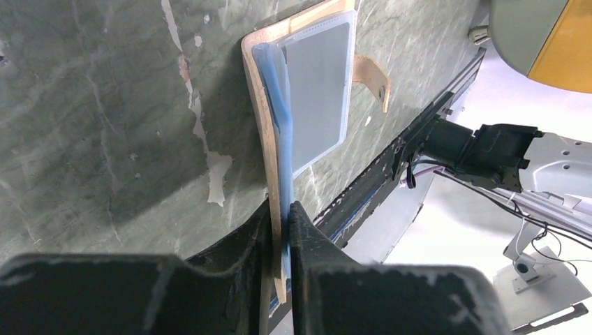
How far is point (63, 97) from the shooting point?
0.299 feet

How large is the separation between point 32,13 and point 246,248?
0.275 ft

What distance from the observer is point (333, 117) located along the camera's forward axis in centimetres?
21.8

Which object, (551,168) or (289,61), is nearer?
(289,61)

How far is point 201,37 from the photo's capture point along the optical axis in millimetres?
117

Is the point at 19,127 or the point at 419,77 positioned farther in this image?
the point at 419,77

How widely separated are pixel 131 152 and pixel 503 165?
42.0cm

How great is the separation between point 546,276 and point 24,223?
1.00 meters

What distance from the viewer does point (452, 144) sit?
43.6 cm

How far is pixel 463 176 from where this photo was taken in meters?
0.43

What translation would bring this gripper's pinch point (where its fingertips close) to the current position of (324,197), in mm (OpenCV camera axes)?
(35, 10, 143)

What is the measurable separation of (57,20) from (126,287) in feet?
0.29

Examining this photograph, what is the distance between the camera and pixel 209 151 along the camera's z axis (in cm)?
14.9

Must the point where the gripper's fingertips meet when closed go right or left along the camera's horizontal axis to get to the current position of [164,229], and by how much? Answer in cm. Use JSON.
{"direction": "left", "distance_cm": 5.9}

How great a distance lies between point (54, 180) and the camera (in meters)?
0.10

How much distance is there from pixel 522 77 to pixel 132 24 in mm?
726

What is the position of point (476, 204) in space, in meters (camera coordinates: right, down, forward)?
(0.631, 0.123, 1.040)

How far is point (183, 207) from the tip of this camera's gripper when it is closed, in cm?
5.0

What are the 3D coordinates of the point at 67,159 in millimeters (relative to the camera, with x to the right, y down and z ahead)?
(-76, -3, 100)

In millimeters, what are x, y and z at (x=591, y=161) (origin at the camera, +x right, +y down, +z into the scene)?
(326, -9, 328)

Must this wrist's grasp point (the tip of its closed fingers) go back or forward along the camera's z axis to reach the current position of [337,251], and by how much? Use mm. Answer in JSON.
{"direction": "back", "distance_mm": 63}

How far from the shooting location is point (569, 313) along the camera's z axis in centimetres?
57.8

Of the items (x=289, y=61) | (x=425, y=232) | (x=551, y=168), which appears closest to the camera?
(x=289, y=61)

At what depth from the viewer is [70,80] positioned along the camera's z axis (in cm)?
9.1

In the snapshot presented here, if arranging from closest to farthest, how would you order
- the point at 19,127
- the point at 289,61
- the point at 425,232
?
the point at 19,127, the point at 289,61, the point at 425,232

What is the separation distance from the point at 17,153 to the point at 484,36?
537 mm

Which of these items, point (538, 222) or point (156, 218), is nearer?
point (156, 218)
